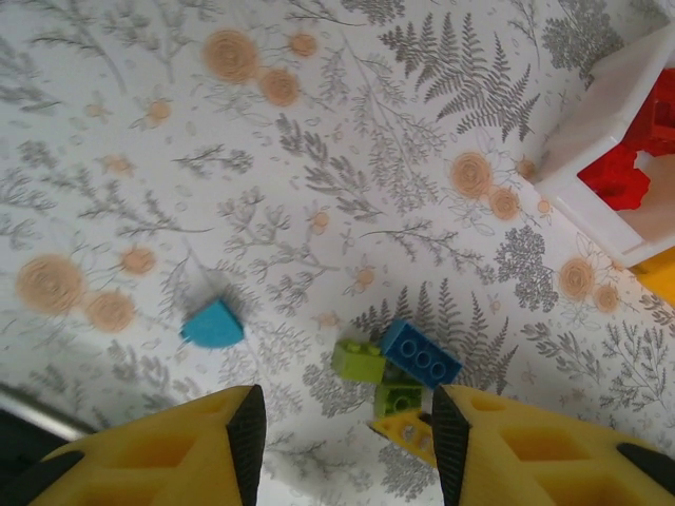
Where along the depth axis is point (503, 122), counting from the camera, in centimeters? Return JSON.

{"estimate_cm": 36.4}

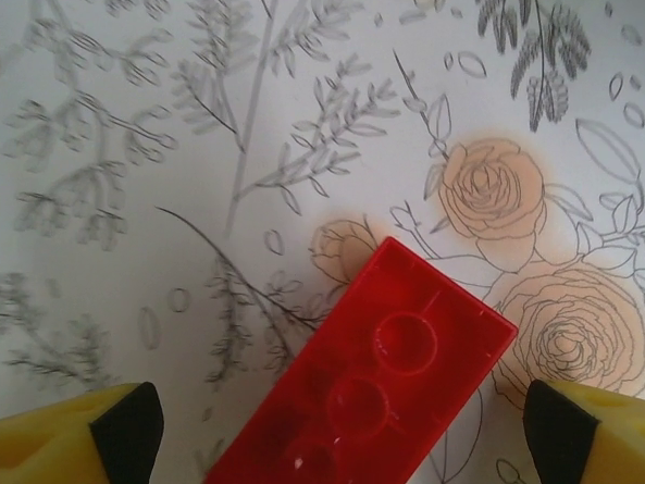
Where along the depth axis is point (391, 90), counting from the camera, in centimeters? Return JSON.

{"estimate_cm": 11.4}

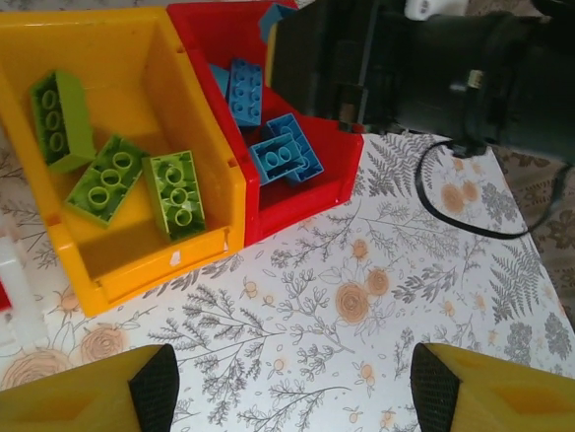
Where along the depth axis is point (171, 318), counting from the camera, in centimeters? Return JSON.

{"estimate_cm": 29.1}

